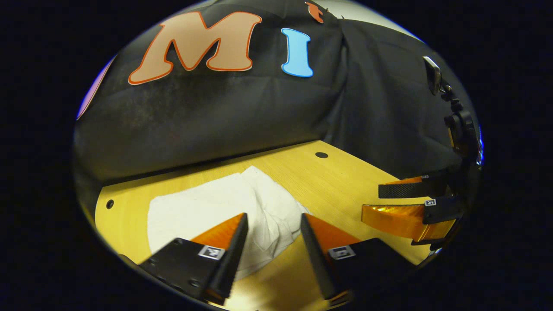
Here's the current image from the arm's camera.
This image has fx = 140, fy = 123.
Query: quick q: the spot at 324,244 under 0.12 meters from the cam? True or false?
Result: true
